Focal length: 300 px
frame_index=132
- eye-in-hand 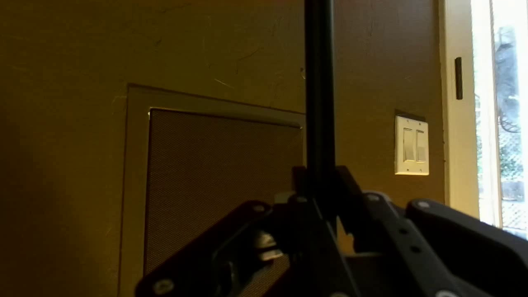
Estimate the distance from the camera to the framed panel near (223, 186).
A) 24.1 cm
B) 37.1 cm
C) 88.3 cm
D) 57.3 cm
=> B
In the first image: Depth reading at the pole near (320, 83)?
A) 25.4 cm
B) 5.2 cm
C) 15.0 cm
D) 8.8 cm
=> C
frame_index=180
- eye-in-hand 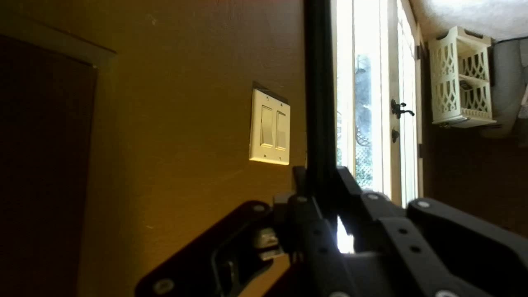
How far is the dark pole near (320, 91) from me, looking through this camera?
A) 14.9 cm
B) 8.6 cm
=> A
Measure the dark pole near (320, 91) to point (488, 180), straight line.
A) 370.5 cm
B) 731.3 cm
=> A
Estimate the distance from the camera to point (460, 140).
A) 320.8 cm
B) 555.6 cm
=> A
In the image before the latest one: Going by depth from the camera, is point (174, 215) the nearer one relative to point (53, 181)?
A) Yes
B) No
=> B
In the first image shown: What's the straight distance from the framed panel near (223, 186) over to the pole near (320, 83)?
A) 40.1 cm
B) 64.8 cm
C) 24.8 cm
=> C
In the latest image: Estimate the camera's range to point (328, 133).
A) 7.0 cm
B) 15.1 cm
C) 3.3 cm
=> B
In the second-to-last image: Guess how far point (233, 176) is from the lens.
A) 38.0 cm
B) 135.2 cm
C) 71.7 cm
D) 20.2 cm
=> A
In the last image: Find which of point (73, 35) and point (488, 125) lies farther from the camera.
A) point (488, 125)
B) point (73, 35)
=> A
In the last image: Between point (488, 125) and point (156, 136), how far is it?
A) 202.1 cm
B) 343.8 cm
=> B
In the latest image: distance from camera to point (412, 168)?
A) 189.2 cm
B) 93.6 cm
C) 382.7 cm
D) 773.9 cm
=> A
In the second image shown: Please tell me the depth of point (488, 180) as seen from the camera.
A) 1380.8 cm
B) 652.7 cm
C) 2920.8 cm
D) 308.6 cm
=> D
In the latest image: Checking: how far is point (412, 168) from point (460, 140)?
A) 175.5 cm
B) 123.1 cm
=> A
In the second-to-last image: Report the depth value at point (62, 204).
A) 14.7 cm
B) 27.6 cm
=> B
